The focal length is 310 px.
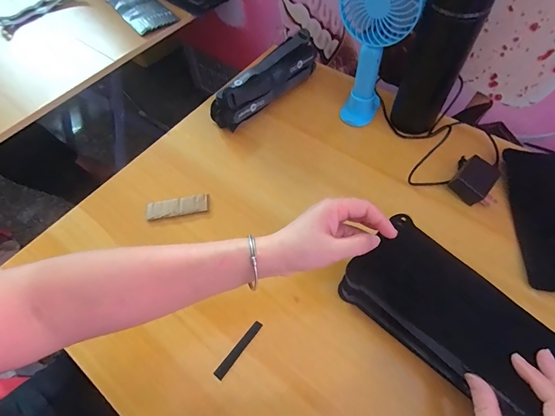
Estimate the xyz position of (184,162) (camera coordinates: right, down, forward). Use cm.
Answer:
(-16.0, -7.9, 53.8)

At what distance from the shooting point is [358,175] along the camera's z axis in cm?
47.5

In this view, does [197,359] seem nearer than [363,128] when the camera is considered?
Yes

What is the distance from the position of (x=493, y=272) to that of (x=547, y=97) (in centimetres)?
28.4

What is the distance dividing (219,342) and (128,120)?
1.039 meters

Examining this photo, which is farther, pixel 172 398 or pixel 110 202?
pixel 110 202

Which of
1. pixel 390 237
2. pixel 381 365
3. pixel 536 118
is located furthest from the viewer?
pixel 536 118

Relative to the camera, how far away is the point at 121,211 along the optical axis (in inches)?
19.95

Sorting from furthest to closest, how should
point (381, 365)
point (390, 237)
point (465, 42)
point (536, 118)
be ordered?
point (536, 118) > point (465, 42) > point (381, 365) > point (390, 237)

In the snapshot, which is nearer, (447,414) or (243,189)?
(447,414)

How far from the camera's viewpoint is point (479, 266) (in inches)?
15.69

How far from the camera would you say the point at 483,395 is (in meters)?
0.269

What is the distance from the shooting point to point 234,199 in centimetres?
45.5

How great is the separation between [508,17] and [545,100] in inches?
5.35

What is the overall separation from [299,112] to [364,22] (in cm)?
16.8

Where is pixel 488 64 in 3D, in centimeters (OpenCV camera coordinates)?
(32.4, -22.0, 47.9)

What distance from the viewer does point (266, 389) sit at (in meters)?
0.334

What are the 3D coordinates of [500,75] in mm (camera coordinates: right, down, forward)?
(340, -203, 478)

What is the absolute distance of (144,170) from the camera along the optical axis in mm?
516

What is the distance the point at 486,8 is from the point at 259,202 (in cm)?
36.0

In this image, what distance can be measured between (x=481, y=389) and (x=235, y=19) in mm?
856

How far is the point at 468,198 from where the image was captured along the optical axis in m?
0.432

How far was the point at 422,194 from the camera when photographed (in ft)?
1.497
